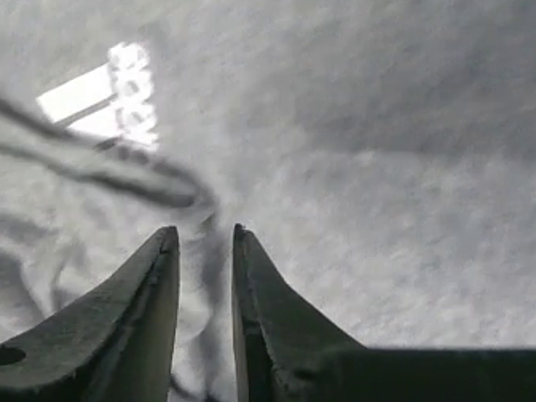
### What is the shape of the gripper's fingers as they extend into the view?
The fingers are tapered, narrowing towards their tips.

### Is the logo near (102, 98) within a radius of 0.1 m around the gripper fingertips? Return a boolean.
true

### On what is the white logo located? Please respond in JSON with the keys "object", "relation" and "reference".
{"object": "white logo", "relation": "on", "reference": "grey fabric"}

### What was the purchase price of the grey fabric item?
Cannot be determined from the photo.

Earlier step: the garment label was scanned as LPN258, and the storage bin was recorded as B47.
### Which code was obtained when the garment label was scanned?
The garment label was scanned as LPN258.

